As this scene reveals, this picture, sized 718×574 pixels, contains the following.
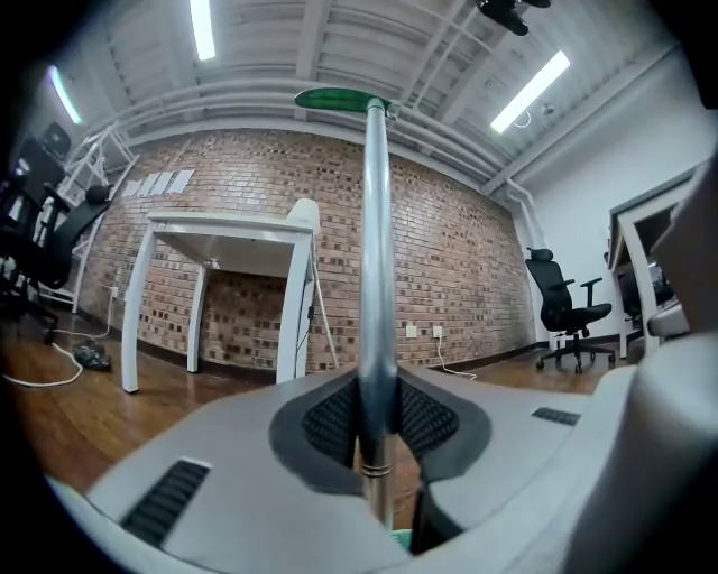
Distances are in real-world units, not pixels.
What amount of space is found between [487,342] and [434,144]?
7.753 feet

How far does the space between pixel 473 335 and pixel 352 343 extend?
1139 millimetres

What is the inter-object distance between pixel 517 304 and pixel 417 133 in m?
2.439

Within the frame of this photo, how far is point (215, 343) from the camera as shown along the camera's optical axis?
0.810 m

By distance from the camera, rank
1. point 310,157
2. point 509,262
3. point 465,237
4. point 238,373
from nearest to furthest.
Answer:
point 238,373, point 310,157, point 465,237, point 509,262

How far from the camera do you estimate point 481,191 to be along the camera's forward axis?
2037mm

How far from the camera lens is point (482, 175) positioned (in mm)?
1962

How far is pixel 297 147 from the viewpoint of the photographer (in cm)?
130.8

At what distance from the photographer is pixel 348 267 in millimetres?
1188

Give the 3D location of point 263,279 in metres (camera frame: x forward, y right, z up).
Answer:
(0.994, -0.667, 0.029)

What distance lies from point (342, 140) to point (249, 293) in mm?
1775

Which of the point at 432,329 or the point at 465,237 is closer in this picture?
the point at 432,329

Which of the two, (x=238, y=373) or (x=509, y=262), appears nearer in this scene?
(x=238, y=373)

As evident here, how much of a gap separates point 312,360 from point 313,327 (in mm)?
206

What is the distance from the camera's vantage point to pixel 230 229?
49.2 cm

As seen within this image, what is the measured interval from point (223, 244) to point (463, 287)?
1781 millimetres

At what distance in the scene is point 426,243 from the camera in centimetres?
145.5

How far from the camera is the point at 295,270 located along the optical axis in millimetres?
530

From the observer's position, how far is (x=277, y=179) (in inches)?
46.28

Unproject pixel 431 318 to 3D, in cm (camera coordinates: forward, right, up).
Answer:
(128.6, 52.4, -28.0)

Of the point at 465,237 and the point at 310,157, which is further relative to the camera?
the point at 465,237

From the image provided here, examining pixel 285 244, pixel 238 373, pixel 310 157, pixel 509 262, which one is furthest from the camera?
pixel 509 262

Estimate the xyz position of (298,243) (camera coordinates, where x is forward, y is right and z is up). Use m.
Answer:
(0.557, -0.234, 0.141)
